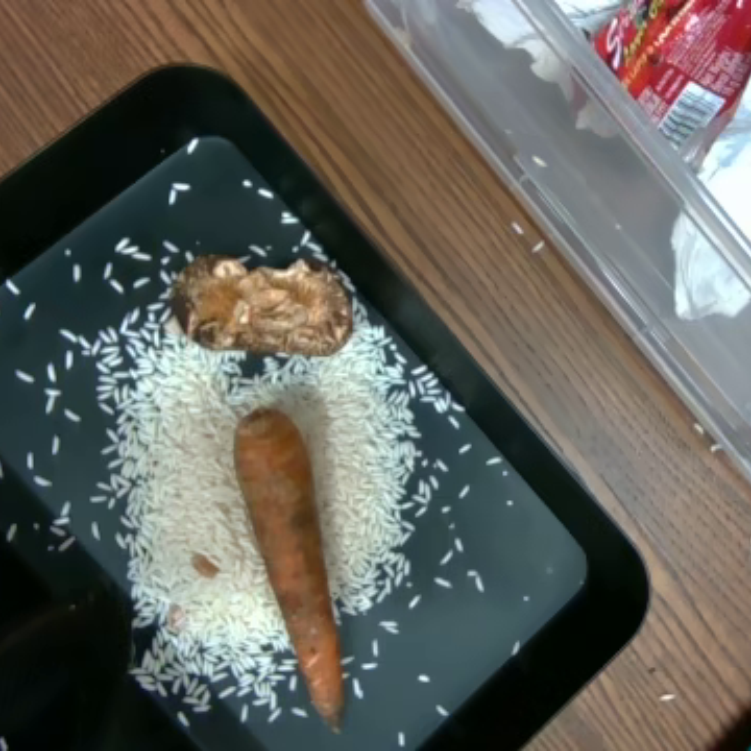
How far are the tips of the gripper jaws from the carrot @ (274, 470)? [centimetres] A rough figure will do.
16 cm.
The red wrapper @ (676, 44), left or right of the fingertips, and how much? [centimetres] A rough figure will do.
9 cm right.
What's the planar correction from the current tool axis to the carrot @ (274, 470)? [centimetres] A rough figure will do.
6 cm left, 6 cm down.
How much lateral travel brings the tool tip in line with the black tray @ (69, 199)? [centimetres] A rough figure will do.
15 cm left.
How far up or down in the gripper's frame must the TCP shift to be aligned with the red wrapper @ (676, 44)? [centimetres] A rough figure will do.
7 cm up.
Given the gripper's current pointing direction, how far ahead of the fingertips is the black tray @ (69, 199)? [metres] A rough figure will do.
0.19 m.
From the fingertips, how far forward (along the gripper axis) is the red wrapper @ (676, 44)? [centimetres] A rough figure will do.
25 cm.
